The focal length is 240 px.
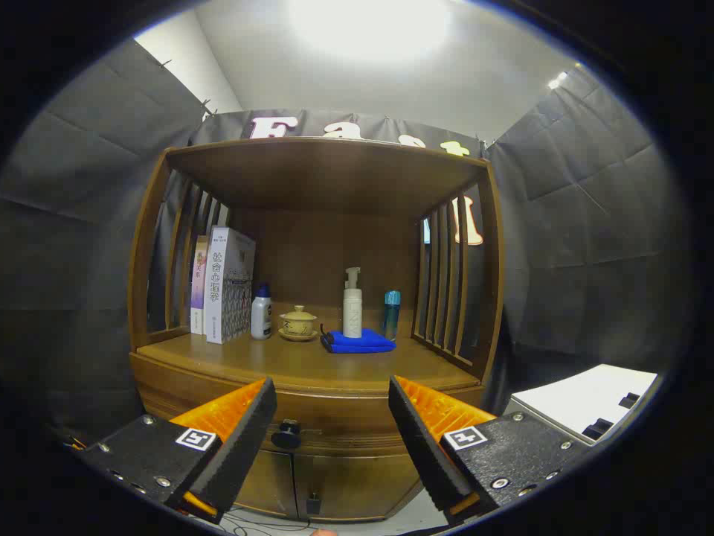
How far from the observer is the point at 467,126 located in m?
1.56

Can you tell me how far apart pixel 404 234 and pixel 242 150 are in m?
0.53

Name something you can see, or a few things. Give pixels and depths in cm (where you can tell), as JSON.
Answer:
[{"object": "blue cap", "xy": [264, 290]}, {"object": "folded blue cloth", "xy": [360, 342], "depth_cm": 48.1}, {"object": "drawer", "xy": [325, 417], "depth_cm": 24.4}, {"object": "slim teal bottle", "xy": [391, 313], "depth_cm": 61.5}, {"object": "saucer", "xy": [298, 338], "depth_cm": 52.3}, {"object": "wooden cabinet", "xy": [310, 476]}]

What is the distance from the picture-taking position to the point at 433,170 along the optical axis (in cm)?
40.9

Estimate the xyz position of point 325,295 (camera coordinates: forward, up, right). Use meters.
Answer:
(0.677, -0.087, -0.088)

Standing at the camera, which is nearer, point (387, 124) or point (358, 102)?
point (387, 124)

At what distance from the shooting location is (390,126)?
46.96 inches

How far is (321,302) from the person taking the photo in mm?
672

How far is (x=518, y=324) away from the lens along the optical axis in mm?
917

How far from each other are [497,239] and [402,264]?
1.354 ft

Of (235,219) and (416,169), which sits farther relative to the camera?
(235,219)

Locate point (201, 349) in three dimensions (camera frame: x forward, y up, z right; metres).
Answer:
(0.345, -0.165, -0.273)

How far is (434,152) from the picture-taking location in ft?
1.13

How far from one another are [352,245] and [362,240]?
0.03 metres

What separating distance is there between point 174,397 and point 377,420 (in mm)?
292

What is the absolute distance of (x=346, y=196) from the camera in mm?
566

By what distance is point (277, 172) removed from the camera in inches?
17.23
